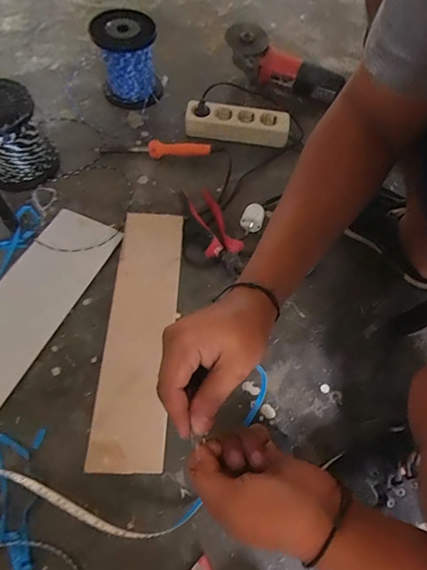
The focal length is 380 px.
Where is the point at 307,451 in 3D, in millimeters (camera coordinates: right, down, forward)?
(125, 221, 484)

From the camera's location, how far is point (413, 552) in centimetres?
22.4

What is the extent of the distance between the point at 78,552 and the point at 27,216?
0.496m

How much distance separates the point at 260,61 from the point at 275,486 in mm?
821

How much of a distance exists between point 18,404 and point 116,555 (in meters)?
0.226

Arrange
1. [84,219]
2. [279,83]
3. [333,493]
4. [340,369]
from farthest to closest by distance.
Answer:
[279,83] → [84,219] → [340,369] → [333,493]

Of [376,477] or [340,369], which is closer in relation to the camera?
[376,477]

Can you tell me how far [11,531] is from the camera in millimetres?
439

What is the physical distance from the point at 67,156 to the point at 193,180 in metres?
0.236

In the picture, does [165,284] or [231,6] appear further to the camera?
[231,6]

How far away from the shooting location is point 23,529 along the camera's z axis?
1.447 ft

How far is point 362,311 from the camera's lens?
593 millimetres

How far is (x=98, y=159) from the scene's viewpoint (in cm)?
72.9

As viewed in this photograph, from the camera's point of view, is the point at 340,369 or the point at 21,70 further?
the point at 21,70

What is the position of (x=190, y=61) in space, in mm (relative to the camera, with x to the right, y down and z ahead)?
(-52, -522, 913)

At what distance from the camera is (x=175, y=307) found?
0.587m

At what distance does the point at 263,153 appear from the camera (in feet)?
2.441

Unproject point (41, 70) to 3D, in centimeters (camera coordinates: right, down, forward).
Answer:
(-37.1, -46.4, 86.3)

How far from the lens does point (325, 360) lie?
55.6cm

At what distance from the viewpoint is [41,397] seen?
51.5 centimetres

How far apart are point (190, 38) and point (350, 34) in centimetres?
40.7

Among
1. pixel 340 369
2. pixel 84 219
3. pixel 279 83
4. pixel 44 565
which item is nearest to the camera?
pixel 44 565

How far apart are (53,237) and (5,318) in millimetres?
150
